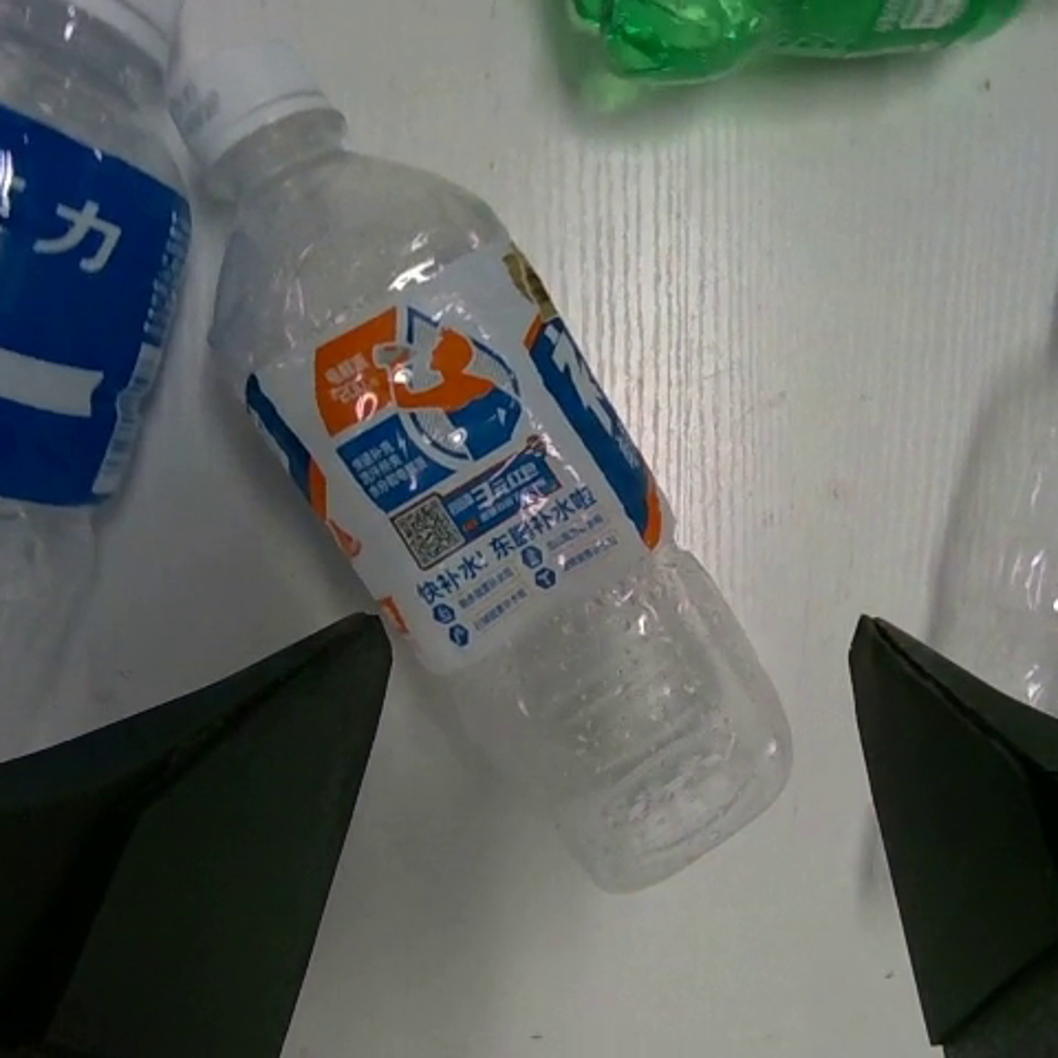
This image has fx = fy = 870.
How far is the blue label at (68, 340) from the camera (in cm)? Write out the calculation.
True size ≈ 6.9 cm
Opposite edges: (68, 137), (68, 503)
Apparent size = 503 - 137 = 366 px
Depth = focal length * true size / apparent size = 870 * 6.9 / 366 = 16.4 cm
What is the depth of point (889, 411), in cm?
25.8
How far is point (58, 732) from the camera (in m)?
0.214
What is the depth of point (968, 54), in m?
0.252
